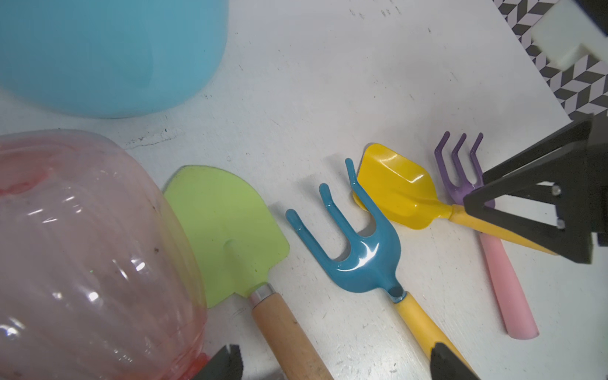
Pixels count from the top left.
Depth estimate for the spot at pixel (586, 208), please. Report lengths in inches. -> 4.8 inches
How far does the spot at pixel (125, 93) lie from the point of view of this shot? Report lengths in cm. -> 17.1 centimeters
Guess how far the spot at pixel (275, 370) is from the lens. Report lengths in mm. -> 166 millimeters
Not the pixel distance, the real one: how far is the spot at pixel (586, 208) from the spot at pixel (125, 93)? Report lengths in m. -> 0.278 meters
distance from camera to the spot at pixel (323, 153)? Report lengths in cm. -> 24.1 centimeters
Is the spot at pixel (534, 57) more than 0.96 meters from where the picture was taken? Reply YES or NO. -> NO
